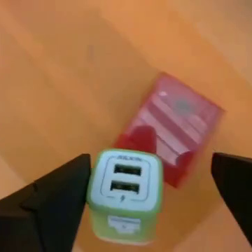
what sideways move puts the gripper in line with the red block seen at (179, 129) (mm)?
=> Right 18 mm
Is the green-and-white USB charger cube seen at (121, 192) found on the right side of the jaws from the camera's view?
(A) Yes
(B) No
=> B
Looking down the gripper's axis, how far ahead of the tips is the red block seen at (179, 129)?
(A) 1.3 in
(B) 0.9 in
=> A
